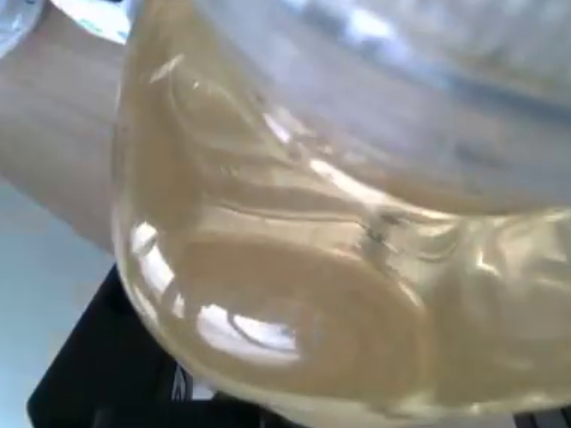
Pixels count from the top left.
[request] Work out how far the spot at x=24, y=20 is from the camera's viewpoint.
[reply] Close to 44.3 cm.
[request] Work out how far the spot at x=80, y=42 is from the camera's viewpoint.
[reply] Close to 41.8 cm.
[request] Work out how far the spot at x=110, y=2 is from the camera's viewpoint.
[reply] Close to 35.8 cm.
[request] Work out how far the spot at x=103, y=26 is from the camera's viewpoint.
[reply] Close to 39.0 cm.
